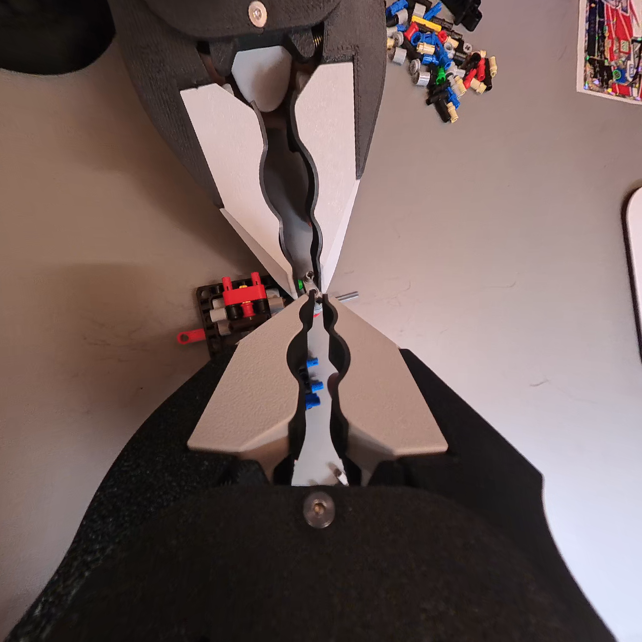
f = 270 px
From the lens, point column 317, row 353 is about 7.1 in away.
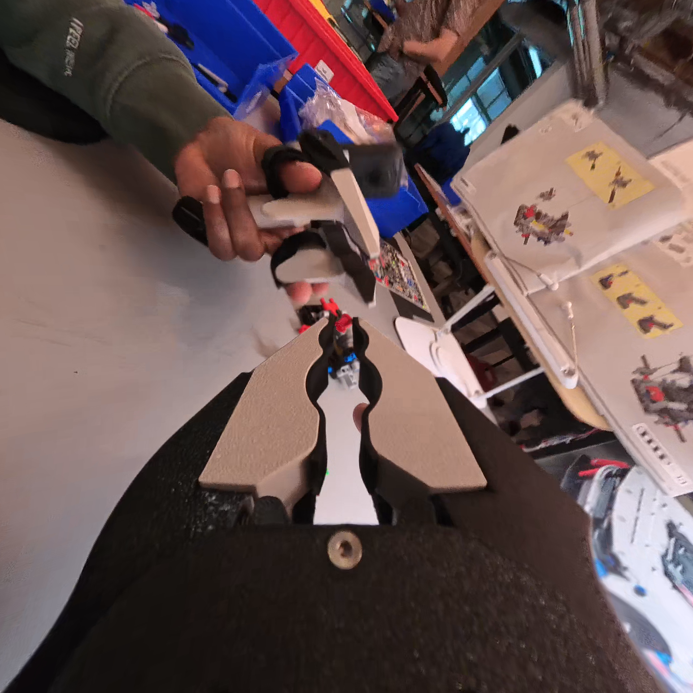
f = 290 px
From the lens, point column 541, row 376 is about 68.1 in away.
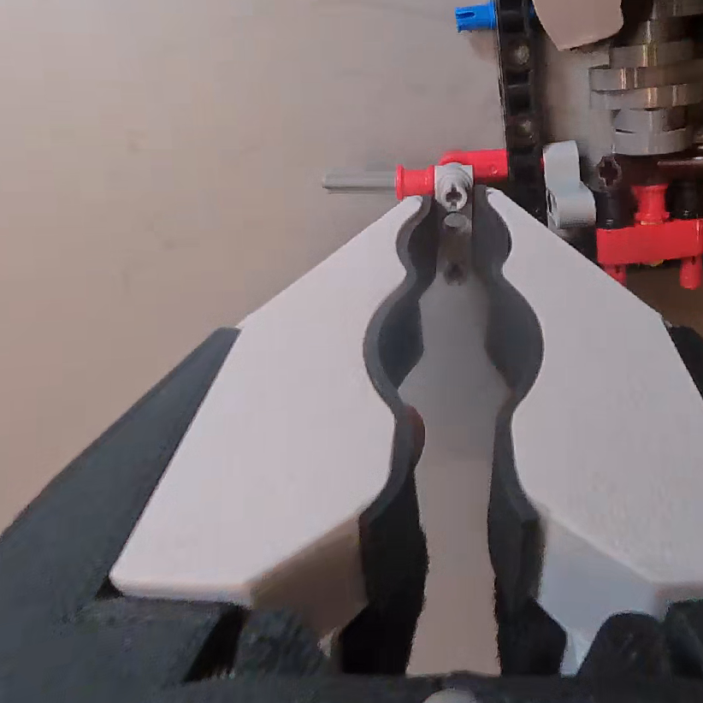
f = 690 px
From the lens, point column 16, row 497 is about 8.2 in away.
